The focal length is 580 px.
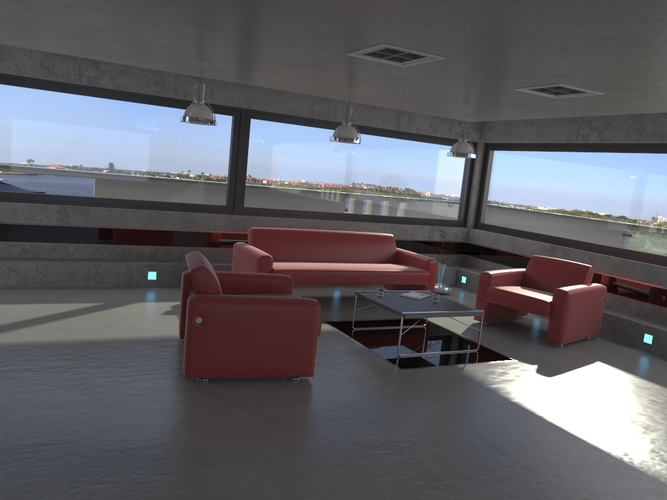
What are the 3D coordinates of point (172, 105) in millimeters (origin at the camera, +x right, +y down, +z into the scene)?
(-2128, -1912, 7655)

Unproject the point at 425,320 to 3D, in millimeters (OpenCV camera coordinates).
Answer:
(1145, 878, 7176)

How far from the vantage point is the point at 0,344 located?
4.87m

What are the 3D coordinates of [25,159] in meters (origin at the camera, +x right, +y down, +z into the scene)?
(-3.75, -1.11, 7.03)

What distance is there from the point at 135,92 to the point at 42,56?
3.59 ft

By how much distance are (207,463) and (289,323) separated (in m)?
1.47

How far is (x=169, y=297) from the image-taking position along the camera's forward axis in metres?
7.03

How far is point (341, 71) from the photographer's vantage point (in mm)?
5381

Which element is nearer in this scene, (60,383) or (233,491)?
(233,491)

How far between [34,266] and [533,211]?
23.3ft

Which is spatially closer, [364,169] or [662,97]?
[662,97]

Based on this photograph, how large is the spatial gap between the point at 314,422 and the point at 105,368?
178 cm

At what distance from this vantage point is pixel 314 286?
8572 mm

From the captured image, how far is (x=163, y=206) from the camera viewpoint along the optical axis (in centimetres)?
781

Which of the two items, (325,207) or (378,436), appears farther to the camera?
(325,207)

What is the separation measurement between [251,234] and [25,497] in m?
4.96

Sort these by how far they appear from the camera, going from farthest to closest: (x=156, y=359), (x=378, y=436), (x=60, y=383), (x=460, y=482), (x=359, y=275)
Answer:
(x=359, y=275)
(x=156, y=359)
(x=60, y=383)
(x=378, y=436)
(x=460, y=482)

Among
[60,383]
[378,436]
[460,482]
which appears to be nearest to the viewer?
[460,482]

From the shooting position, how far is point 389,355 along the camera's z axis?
18.4 feet

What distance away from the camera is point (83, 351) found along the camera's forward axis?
16.0ft

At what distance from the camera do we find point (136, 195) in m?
7.68

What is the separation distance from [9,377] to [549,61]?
452 cm

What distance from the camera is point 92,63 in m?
7.06
